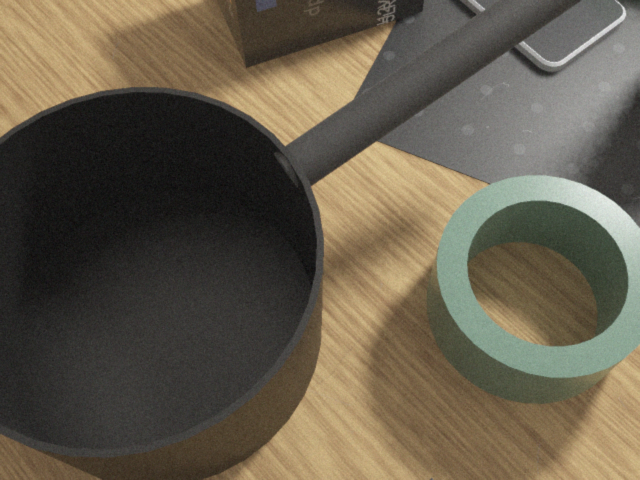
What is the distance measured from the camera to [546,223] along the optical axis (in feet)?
1.321

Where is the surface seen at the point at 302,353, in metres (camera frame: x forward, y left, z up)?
(0.325, 0.007, -0.048)

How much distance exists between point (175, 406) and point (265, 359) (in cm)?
5.1

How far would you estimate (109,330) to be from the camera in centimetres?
40.4

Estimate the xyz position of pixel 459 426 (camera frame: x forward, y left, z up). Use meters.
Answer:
(0.382, -0.069, -0.093)

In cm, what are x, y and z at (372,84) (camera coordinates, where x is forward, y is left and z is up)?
(47.4, -3.2, 9.6)

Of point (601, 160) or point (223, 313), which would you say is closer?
point (223, 313)

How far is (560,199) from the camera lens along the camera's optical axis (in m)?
0.383

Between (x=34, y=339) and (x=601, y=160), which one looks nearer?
(x=34, y=339)

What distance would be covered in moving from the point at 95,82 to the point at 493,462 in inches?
12.72

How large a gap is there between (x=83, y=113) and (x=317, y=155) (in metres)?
0.115

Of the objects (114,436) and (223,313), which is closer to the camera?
(114,436)

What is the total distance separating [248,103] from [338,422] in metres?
0.202

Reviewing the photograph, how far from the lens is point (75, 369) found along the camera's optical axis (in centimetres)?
39.5

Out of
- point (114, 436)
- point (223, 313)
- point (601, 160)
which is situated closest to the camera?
point (114, 436)

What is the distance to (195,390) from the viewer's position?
0.389m

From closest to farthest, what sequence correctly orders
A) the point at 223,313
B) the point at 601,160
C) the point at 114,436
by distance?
the point at 114,436 < the point at 223,313 < the point at 601,160

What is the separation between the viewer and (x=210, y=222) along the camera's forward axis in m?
0.430

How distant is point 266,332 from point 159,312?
0.191 ft

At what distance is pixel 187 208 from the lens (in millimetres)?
435

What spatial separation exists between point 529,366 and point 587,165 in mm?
154

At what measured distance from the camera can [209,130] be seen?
0.377m

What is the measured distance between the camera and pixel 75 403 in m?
0.387
